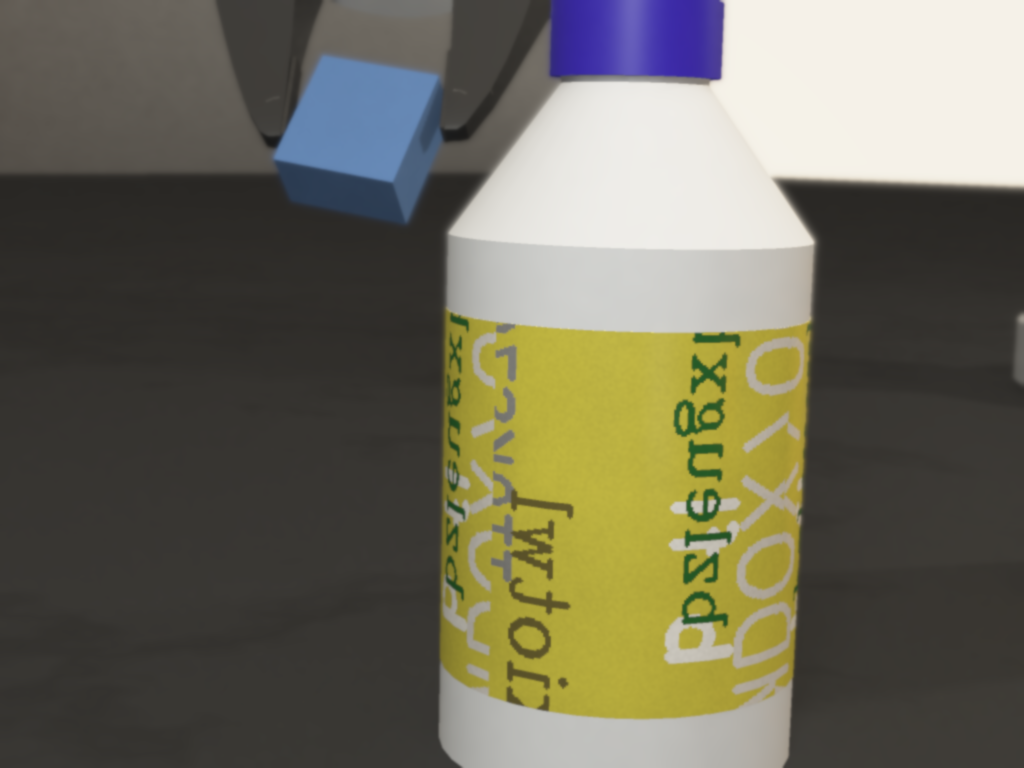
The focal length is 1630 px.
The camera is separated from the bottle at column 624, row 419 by 26.0cm.
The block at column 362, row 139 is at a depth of 38.1cm.
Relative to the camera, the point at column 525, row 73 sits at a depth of 516.4cm.
